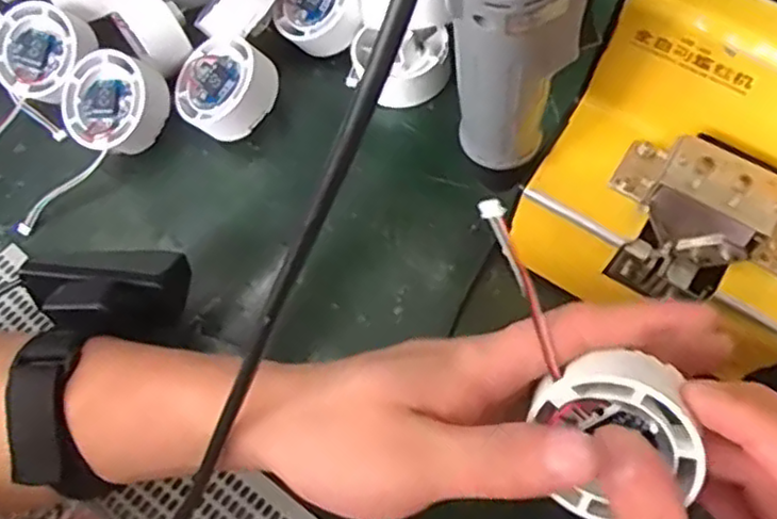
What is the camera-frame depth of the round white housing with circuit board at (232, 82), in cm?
39.4
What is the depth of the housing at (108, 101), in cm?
39.1
